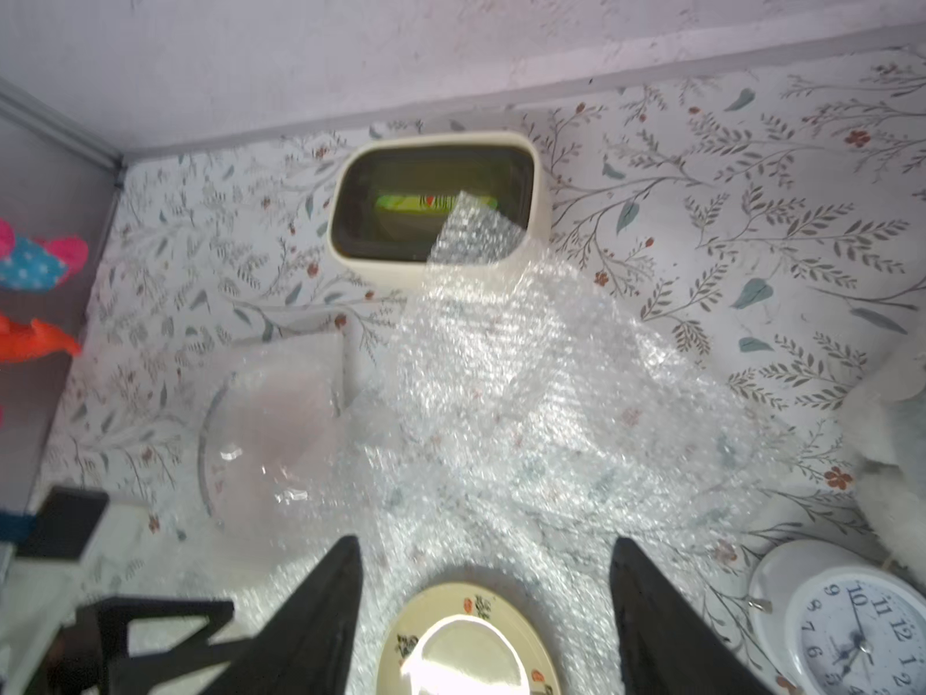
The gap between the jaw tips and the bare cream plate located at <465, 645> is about 292 millimeters.
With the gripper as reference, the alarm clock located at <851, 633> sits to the right.
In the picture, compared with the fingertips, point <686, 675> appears lower.
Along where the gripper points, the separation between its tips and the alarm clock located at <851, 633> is 70 millimeters.
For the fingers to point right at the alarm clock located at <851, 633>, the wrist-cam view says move down.
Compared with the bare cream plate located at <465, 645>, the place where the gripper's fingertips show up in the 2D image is higher.
